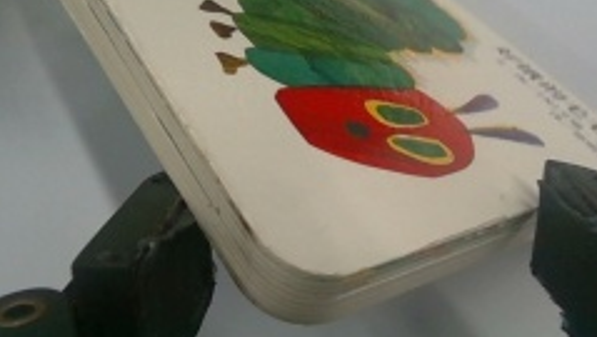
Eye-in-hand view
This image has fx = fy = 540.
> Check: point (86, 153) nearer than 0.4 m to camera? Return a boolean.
True
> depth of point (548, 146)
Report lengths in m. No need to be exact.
Roughly 0.13 m.
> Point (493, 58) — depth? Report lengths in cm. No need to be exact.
Roughly 17 cm.
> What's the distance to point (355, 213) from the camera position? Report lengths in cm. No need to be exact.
Roughly 8 cm.
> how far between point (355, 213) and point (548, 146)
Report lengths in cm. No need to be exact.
Roughly 7 cm.
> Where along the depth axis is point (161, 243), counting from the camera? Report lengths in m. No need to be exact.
Roughly 0.07 m.
